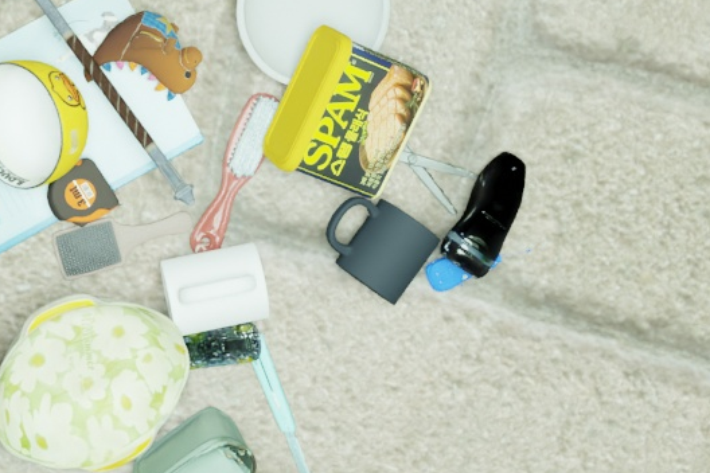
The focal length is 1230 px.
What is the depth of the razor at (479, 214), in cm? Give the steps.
Edge pixels: (518, 157), (461, 267)
True size across the line of sight ≈ 12.1 cm
Size in the image = √((518 − 461)² + (267 − 157)²) = 124 px
Depth = focal length × true size / size in the image = 1230 × 12.1 / 124 = 120.0 cm
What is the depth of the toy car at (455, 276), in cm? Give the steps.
Edge pixels: (432, 289), (502, 255)
True size across the line of sight ≈ 7.6 cm
Size in the image = √((502 − 432)² + (289 − 255)²) = 78 px
Depth = focal length × true size / size in the image = 1230 × 7.6 / 78 = 119.8 cm
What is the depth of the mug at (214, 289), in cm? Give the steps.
Edge pixels: (166, 298), (266, 280)
True size across the line of sight ≈ 9.5 cm
Size in the image = √((266 − 166)² + (298 − 280)²) = 102 px
Depth = focal length × true size / size in the image = 1230 × 9.5 / 102 = 114.6 cm
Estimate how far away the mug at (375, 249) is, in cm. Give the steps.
Edge pixels: (333, 212), (418, 273)
True size across the line of sight ≈ 10.0 cm
Size in the image = √((418 − 333)² + (273 − 212)²) = 105 px
Depth = focal length × true size / size in the image = 1230 × 10.0 / 105 = 117.1 cm
